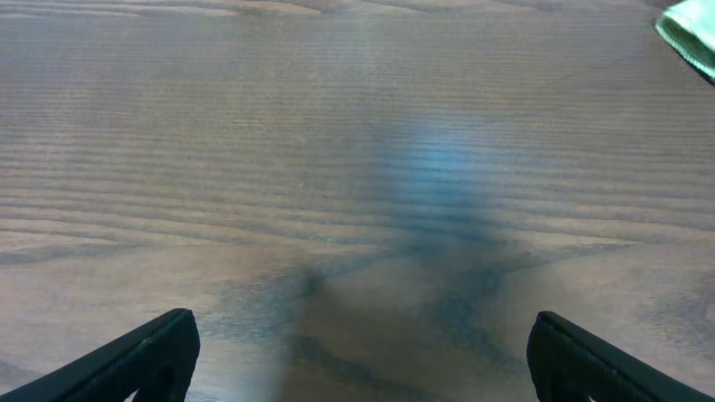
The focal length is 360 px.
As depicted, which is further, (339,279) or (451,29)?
(451,29)

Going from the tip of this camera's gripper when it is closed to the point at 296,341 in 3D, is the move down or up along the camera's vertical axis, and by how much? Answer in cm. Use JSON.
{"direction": "down", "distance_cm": 3.1}

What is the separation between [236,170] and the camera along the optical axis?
210 mm

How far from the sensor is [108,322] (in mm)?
175

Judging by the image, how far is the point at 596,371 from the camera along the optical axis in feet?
0.23

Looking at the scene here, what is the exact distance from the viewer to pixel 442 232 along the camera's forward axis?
0.625 feet

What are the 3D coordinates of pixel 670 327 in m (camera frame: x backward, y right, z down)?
(-0.167, 0.144, 0.058)

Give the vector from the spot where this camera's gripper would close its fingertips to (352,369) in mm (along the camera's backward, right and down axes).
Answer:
(-68, -3, 42)

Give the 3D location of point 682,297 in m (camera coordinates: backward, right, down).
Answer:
(-0.172, 0.155, 0.046)

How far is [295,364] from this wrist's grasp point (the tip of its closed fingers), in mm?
85

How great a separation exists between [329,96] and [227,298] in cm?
13.6

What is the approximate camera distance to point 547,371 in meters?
0.09

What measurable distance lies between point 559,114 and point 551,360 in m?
0.18

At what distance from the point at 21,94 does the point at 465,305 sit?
31.1cm

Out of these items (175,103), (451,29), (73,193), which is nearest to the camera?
(73,193)

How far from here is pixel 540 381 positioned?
90 mm

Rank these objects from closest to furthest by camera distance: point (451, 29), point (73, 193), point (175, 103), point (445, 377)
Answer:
point (445, 377), point (73, 193), point (175, 103), point (451, 29)

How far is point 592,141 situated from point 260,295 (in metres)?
0.21

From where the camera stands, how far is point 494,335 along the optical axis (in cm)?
16.8

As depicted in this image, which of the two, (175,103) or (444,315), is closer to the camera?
(444,315)

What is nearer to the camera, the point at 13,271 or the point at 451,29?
the point at 13,271

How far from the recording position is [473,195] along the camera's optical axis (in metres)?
0.20

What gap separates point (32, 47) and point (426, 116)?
28.7cm

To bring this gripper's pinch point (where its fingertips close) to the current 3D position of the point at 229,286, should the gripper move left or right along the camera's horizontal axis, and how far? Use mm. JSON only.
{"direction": "left", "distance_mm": 64}

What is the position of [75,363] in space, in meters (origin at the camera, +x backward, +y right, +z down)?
(-0.064, -0.051, 0.029)

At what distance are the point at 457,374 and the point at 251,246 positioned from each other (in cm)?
11.7

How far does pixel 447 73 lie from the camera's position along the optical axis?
0.24 metres
